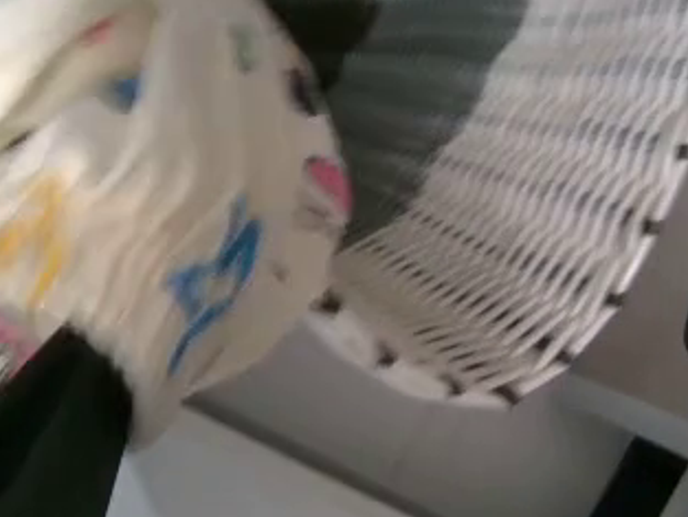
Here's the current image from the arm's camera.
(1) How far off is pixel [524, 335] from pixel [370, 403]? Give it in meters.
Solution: 0.516
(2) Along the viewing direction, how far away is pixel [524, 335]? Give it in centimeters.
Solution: 30.6
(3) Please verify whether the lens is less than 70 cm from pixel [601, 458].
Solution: no
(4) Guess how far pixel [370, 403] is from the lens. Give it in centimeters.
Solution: 80.3
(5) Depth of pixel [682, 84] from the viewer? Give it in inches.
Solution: 12.0
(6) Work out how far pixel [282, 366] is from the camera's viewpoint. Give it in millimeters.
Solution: 744
